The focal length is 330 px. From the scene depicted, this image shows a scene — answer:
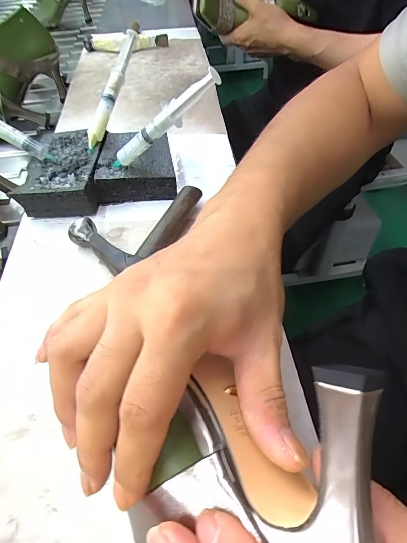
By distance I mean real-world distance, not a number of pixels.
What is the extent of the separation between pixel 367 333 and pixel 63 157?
0.39 meters

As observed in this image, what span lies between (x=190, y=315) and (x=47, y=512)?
0.541ft

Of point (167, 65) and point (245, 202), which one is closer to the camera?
point (245, 202)

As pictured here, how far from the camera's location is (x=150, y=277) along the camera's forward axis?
16.2 centimetres

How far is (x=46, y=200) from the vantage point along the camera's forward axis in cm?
34.6

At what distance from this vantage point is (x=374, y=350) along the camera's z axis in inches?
13.12

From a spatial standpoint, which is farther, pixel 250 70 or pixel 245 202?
pixel 250 70

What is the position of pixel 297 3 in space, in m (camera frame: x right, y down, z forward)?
(0.164, -0.465, 0.577)

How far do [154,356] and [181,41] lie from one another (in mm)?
768

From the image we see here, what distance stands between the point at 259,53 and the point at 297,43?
0.07m

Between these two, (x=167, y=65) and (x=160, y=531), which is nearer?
(x=160, y=531)

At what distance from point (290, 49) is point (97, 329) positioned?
611 millimetres

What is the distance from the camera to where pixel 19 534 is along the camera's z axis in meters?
0.19

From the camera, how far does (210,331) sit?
0.485ft

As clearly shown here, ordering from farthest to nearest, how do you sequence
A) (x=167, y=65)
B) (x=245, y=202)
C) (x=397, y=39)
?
(x=167, y=65), (x=397, y=39), (x=245, y=202)

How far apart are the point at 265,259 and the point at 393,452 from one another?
0.798ft

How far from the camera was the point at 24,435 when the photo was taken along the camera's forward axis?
0.750 feet

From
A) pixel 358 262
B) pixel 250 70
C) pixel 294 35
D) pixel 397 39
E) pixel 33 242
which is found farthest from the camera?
pixel 250 70

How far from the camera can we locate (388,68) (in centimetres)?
27.0

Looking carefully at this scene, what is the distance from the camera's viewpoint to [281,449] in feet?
0.47

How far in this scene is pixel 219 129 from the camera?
47.3 cm

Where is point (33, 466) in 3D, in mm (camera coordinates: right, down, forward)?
(-111, 127, 217)

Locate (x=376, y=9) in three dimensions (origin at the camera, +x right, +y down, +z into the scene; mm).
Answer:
(267, -404, 512)
